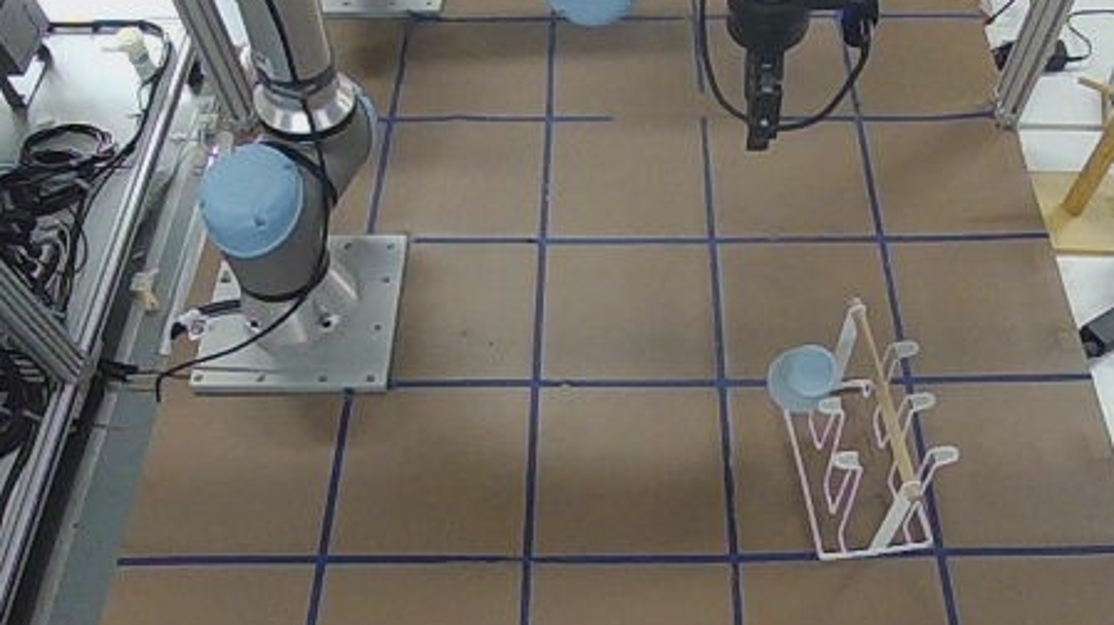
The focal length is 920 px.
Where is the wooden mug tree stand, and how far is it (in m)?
(1092, 204), 1.398 m
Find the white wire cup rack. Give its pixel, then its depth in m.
(864, 479), 1.111 m
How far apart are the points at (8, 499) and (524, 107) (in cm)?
131.1
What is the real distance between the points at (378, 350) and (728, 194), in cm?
55.1
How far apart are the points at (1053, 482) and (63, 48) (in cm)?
267.7
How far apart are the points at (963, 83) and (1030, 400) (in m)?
0.59
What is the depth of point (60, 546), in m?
1.95
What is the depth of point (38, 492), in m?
1.85
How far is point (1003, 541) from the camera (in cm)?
106.5
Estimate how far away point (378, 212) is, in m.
1.32
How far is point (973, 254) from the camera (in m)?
1.28
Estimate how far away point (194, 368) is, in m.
1.19
